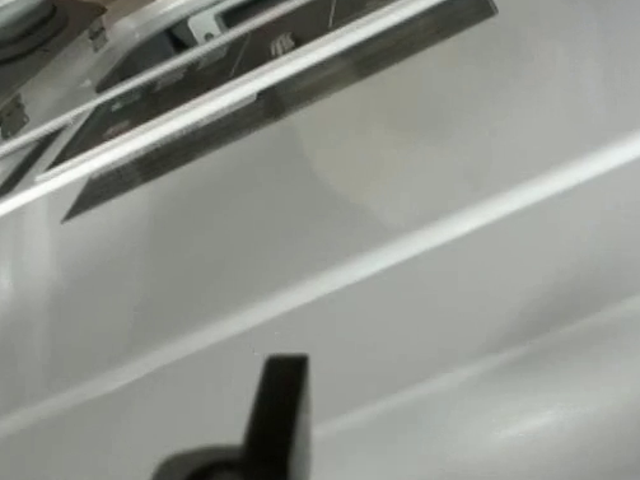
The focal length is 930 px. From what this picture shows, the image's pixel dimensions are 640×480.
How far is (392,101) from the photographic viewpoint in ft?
1.25

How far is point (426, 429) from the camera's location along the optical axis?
199 mm

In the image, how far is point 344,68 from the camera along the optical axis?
46.1 centimetres

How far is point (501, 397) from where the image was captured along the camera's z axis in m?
0.20

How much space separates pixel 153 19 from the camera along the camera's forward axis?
1.15 m

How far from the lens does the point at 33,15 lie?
105.6 centimetres

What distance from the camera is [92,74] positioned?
1.01 metres
